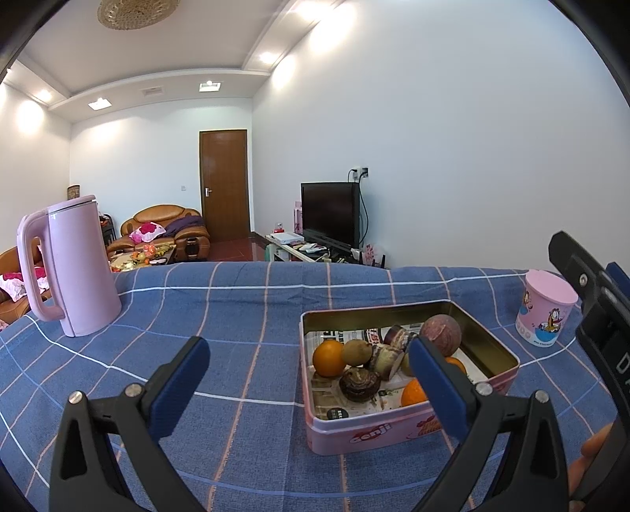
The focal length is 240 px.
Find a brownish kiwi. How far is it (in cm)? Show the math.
Position in the image: (356, 351)
Edges: (341, 352), (372, 352)
Size in the image = 372 - 341 = 31 px
Physical size ≈ 2.9 cm
Depth = focal length × physical size / size in the image = 240 × 2.9 / 31 = 22.5 cm
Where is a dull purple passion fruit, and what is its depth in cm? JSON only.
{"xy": [441, 336], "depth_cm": 20.1}
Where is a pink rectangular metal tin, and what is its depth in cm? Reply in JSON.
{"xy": [398, 427], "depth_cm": 13.8}
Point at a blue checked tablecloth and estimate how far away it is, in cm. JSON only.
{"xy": [244, 311], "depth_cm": 32.8}
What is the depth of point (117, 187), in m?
3.029
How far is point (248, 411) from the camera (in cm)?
18.5
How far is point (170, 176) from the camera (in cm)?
348.0
